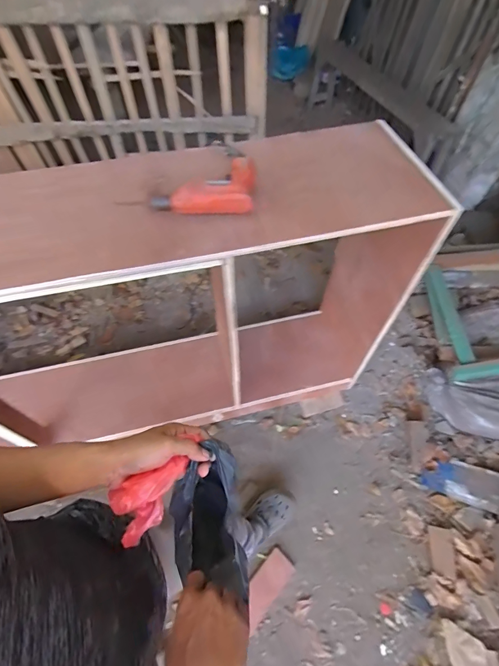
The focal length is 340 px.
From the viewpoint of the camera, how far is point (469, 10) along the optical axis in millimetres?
1882

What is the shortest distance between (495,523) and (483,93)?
2.157 m

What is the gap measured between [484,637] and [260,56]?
2.444m

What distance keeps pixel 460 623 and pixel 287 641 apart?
589mm

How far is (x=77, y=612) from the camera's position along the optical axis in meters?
0.302

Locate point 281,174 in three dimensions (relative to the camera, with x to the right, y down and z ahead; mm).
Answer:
(77, -384, 820)

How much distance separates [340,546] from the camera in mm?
1326

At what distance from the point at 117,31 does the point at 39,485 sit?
2.221 m

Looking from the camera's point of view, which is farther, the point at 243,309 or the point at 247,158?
the point at 243,309

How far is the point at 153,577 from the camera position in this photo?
57.0 cm

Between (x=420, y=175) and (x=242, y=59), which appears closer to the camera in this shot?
(x=420, y=175)

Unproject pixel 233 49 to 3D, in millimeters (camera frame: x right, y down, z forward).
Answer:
(-77, -1326, 1565)

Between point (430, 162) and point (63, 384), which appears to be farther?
point (430, 162)

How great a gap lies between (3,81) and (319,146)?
197.1cm

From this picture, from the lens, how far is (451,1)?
1.894m

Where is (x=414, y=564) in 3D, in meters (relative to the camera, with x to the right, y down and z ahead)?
(0.608, 0.849, 1.293)

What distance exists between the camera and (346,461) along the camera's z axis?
1508 mm

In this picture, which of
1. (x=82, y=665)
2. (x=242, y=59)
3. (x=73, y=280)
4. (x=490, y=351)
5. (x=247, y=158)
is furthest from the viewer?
(x=242, y=59)

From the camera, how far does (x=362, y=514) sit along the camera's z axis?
1.383 meters

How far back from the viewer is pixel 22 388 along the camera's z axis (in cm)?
155.1

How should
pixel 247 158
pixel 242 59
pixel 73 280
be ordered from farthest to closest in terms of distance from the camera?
1. pixel 242 59
2. pixel 247 158
3. pixel 73 280

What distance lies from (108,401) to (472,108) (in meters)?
2.581

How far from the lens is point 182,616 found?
0.375 meters
